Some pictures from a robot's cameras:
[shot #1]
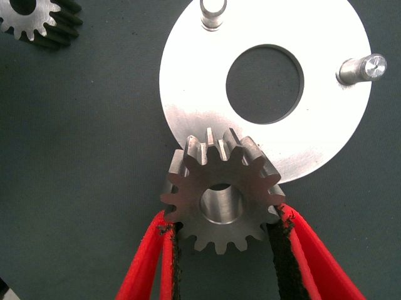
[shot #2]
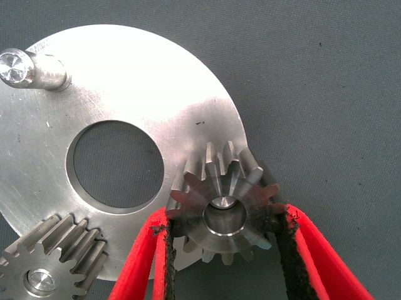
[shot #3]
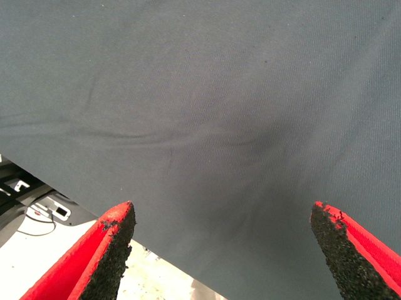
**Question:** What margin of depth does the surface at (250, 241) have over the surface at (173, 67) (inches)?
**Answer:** 1.8 inches

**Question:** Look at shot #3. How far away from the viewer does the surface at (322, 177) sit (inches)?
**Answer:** 7.5 inches

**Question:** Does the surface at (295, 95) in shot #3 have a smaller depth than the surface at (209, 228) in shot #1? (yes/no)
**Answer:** no

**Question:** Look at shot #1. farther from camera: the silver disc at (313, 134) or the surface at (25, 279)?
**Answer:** the surface at (25, 279)

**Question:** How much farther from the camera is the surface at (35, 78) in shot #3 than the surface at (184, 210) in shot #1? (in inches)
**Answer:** 3.9 inches

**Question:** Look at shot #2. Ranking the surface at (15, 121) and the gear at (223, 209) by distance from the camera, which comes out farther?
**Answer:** the surface at (15, 121)

